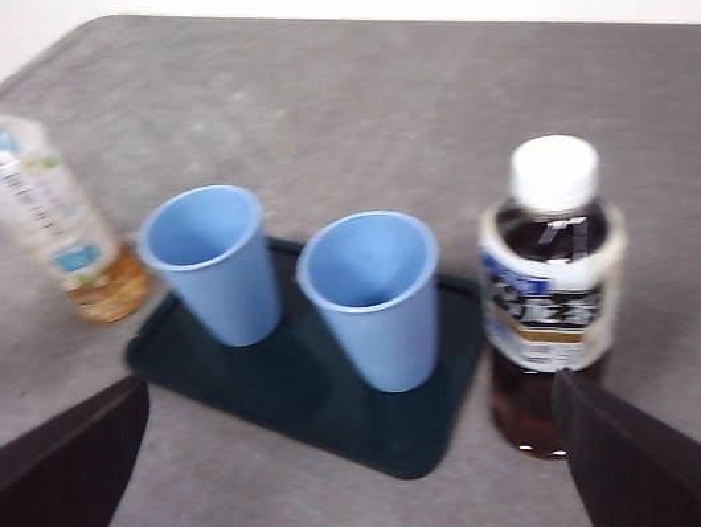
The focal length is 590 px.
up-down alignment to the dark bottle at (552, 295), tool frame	down 1.6 in
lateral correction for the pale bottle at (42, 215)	left
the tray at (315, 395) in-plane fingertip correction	left 1.0 in, down 7.1 in
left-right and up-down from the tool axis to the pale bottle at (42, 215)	left 8.6 in, down 2.4 in
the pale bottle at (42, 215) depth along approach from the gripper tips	11.8 in
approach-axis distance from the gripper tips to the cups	9.8 in
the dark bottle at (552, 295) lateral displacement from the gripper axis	right 3.4 in
